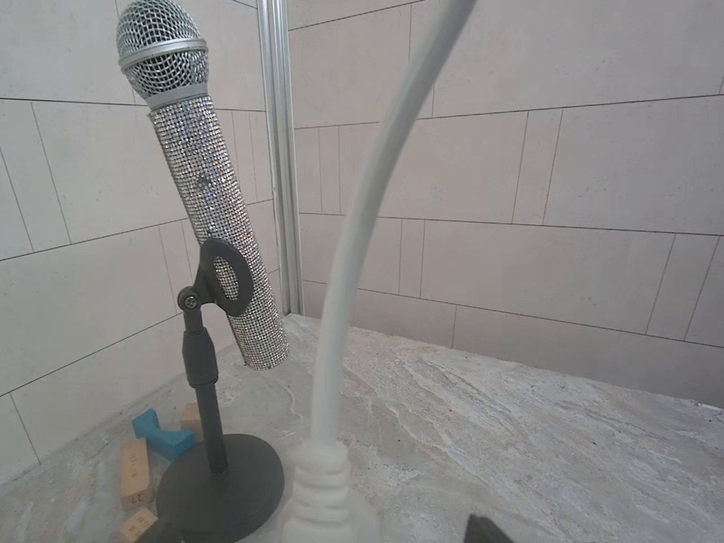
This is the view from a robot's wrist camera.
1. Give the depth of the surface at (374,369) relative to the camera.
~50.7cm
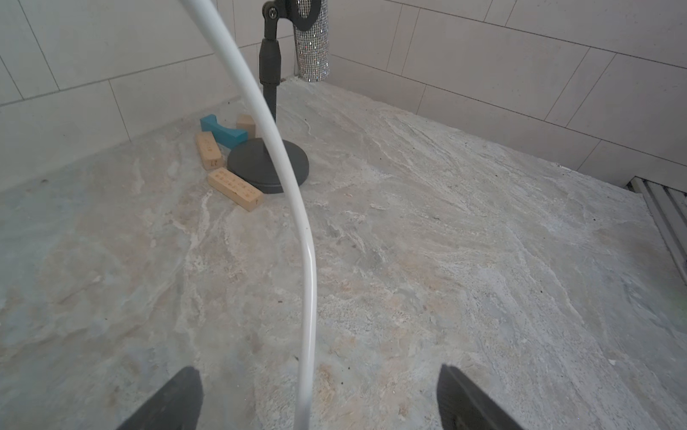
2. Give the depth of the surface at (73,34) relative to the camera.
~31.0cm
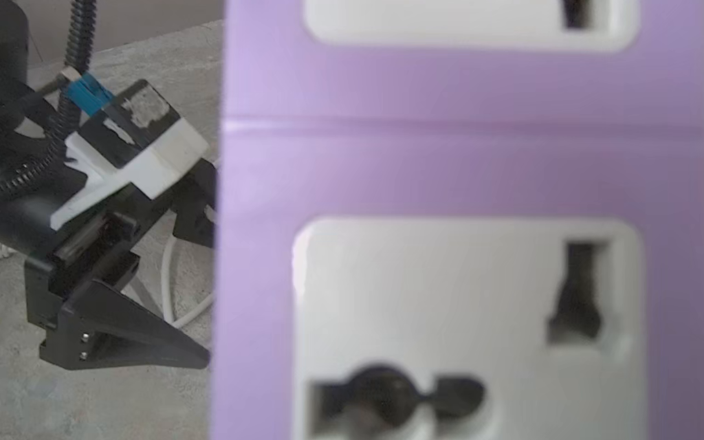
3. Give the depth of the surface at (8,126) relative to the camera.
~29.8cm
